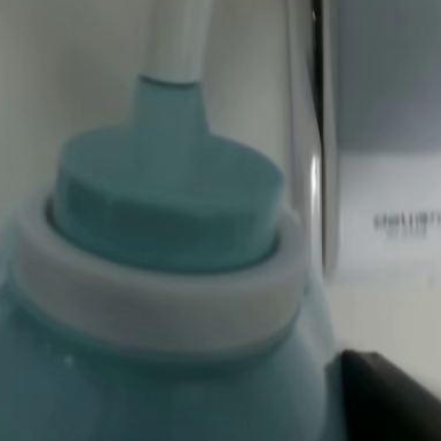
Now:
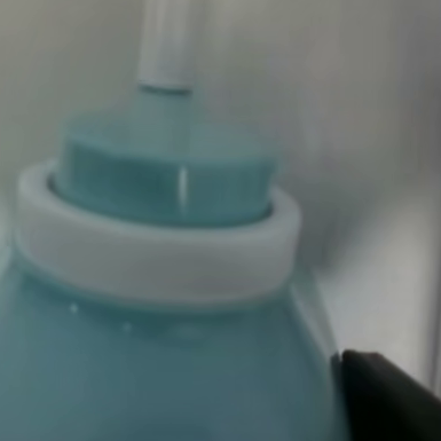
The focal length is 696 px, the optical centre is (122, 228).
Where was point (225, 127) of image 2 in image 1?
[144, 20]
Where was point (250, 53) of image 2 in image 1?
out of view
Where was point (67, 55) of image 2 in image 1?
out of view
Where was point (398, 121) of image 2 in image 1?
[253, 6]
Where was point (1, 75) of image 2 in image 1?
out of view
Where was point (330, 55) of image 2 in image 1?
out of view
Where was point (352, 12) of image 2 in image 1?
out of view
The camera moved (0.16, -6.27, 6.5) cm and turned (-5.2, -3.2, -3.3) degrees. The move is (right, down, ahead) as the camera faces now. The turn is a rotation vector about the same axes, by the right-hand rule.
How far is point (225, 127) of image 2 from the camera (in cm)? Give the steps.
Same point in image 1: (144, 20)
Lens distortion: small
Without the rotation = (144, 20) rotated by (5.2, 3.2, 3.3) degrees = (199, -49)
Disparity in y = -49 - 127 = -176 px
Pixels from centre = -49 - 228 = -277 px
Depth = (focal length * move down - pixels from centre * move ahead) / disparity = (696 * (-6.27) - (-277) * 6.5) / (-176) = (-4363.92 - (-1800.5)) / (-176) = -2563.42 / (-176) = 14.6 cm
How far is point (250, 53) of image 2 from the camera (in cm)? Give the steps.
Same point in image 1: out of view, so can't triangulate
Estimated depth ≈ 14.0 cm
